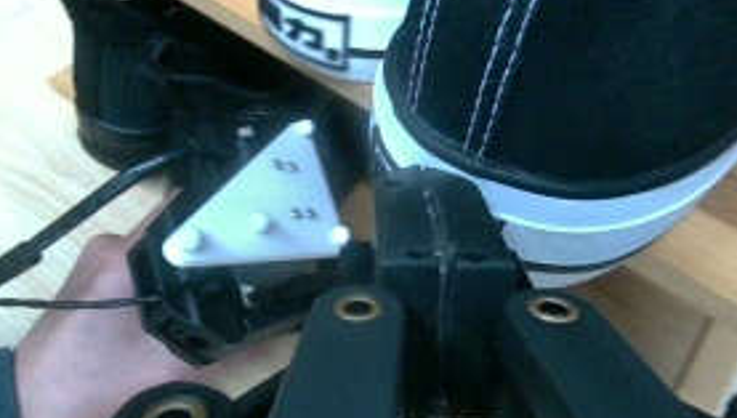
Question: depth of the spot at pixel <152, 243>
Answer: The camera is 8.9 in from the spot at pixel <152, 243>.

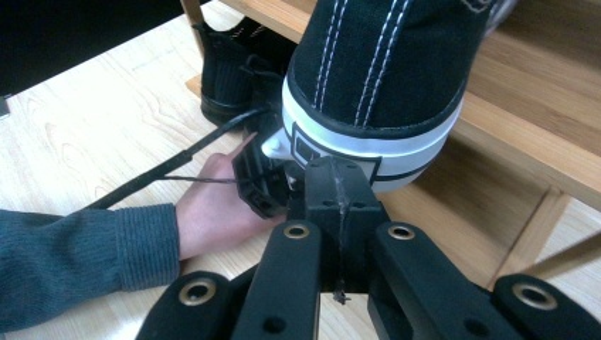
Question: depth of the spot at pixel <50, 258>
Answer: The camera is 8.6 in from the spot at pixel <50, 258>.

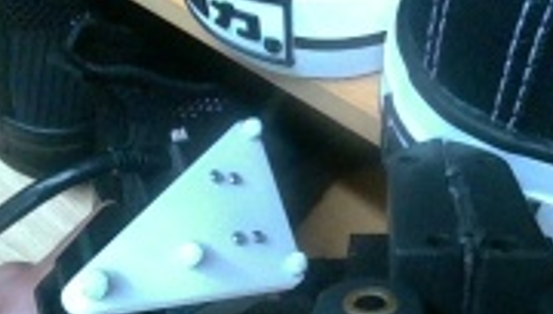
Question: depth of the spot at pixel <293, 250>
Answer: The camera is 8.0 in from the spot at pixel <293, 250>.

